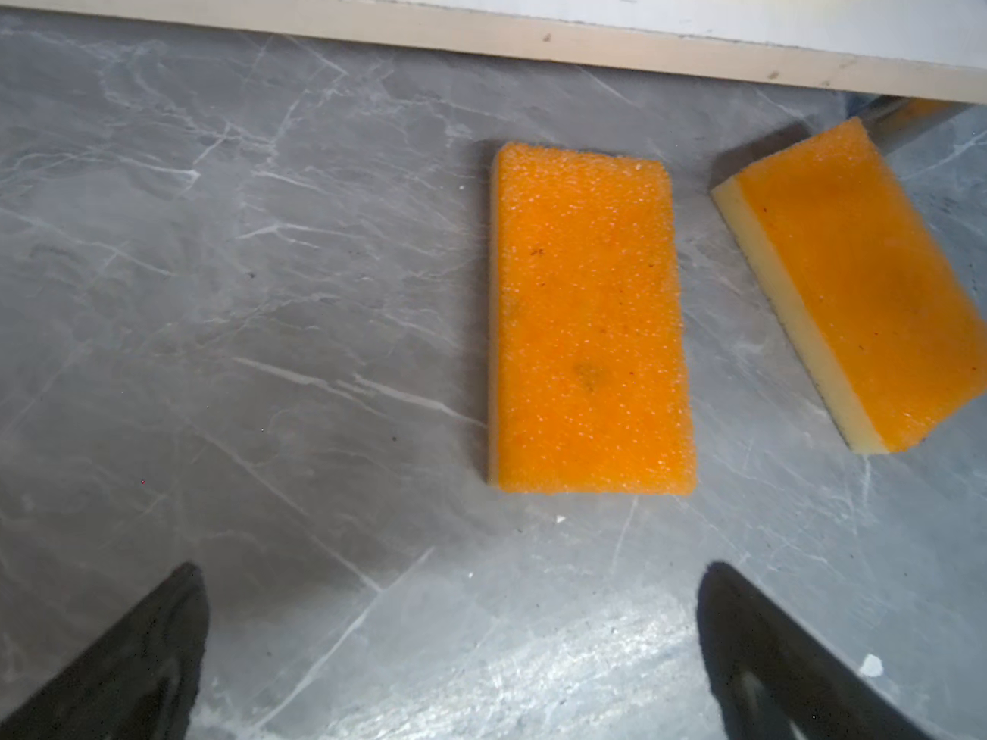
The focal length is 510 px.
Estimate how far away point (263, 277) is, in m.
0.183
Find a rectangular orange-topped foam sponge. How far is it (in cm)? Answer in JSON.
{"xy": [587, 361], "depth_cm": 17.5}
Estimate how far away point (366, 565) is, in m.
0.167
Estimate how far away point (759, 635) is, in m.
0.080
